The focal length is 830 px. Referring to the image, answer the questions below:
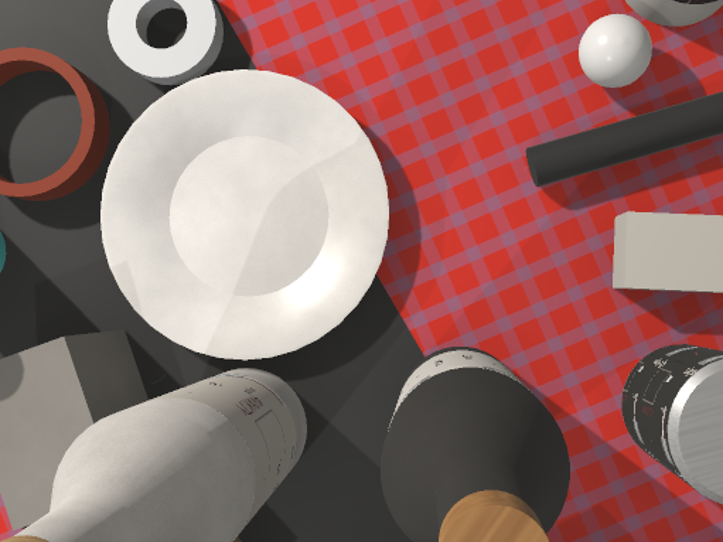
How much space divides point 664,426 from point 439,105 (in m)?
0.238

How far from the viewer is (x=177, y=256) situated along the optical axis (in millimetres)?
530

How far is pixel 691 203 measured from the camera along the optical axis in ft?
1.667

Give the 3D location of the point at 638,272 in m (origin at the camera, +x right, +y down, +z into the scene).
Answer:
(0.162, 0.001, 0.477)

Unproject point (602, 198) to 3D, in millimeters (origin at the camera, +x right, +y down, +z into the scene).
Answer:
(150, -45, 513)

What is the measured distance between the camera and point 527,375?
1.686 ft

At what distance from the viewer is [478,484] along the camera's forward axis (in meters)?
0.244

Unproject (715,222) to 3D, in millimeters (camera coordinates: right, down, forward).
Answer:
(206, -28, 474)

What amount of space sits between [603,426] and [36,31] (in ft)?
1.438

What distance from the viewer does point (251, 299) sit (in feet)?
1.723

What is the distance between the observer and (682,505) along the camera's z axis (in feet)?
1.652

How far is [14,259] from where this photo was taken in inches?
21.42

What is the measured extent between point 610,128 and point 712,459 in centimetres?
20.2

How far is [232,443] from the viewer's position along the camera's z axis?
359 mm

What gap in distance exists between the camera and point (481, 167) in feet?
1.706
